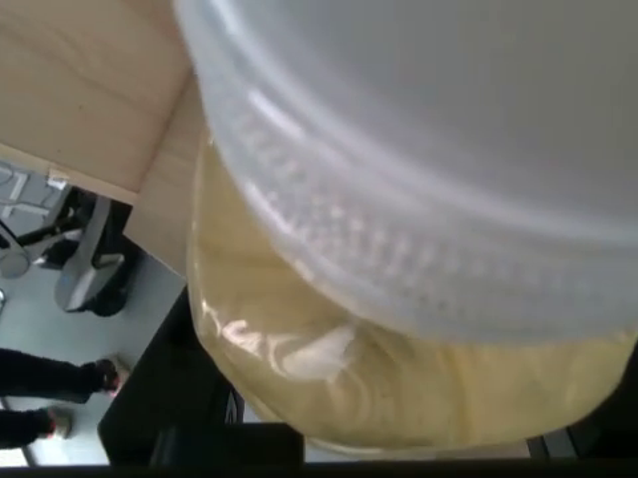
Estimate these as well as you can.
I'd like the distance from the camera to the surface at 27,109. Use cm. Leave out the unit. 52.2
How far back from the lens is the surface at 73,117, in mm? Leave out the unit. 556
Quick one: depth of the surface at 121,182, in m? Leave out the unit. 0.628
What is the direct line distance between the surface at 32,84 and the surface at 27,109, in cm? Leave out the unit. 3.1
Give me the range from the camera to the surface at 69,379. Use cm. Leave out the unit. 162.1
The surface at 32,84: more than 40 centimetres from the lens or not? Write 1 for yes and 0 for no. 1
